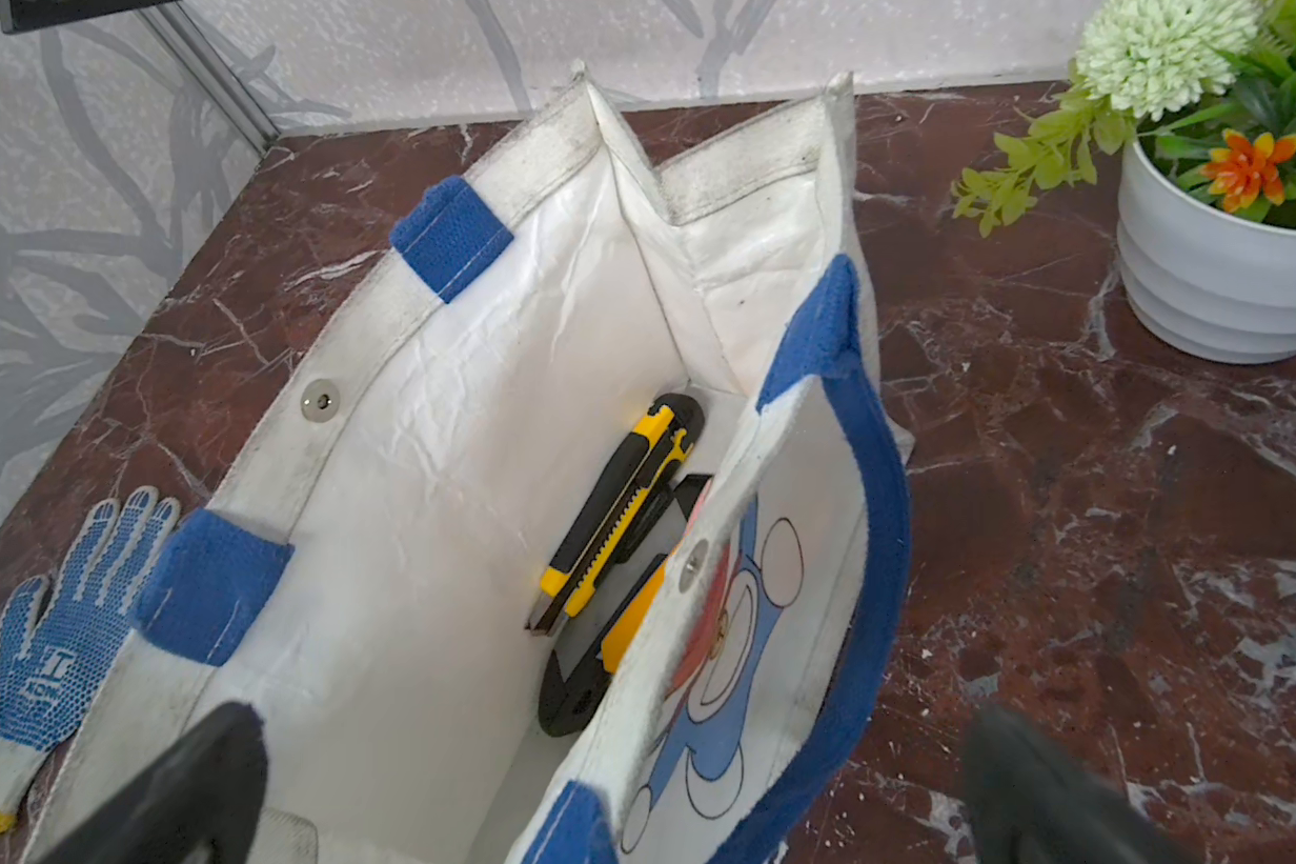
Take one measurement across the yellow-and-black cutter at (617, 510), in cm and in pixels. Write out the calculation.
Physical size ≈ 15.0 cm
Edges: (548, 631), (685, 394)
Apparent size = √((685 - 548)² + (631 - 394)²) = 274 px
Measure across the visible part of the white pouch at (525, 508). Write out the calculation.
Physical size ≈ 25.7 cm
Edges: (282, 392), (880, 679)
Apparent size = √((880 - 282)² + (679 - 392)²) = 663 px
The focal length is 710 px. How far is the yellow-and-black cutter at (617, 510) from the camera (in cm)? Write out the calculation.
Distance = focal length · physical size / apparent size = 710 · 15.0 / 274 = 38.9 cm
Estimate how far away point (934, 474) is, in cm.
39.3
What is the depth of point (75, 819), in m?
0.189
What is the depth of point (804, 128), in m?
0.245
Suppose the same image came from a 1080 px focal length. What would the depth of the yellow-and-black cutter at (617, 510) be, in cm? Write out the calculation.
Distance = focal length · physical size / apparent size = 1080 · 15.0 / 274 = 59.1 cm
